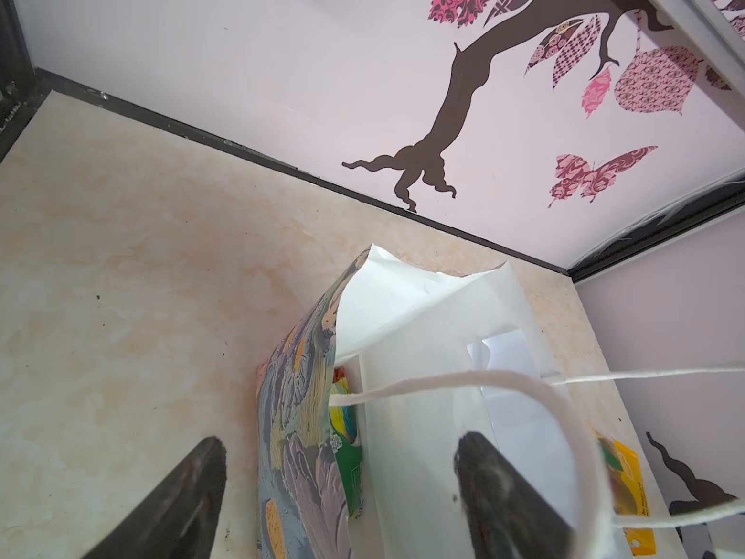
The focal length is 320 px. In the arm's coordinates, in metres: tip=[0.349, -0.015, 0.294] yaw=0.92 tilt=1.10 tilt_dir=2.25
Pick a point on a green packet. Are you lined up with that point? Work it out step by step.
Green packet: pixel (342, 414)
Going straight down, the gripper lands at: (212, 488)
Offset right in the image ≈ 0.112 m
Offset up in the image ≈ 0.060 m
Image right, in the arm's axes = (cos(yaw), sin(yaw)) = (cos(0.92), sin(0.92)) = (0.606, 0.796)
Image up, in the arm's axes = (-sin(yaw), cos(yaw)) = (-0.796, 0.606)
Move = offset right × image right + offset up × image up = 0.112 × (0.606, 0.796) + 0.060 × (-0.796, 0.606) = (0.020, 0.126) m
Goal = tip + move = (0.349, -0.015) + (0.020, 0.126) = (0.369, 0.111) m
Distance to move = √(0.020² + 0.126²) = 0.128 m
Lined up (within 0.02 m)? 0.128 ≥ 0.02, so no
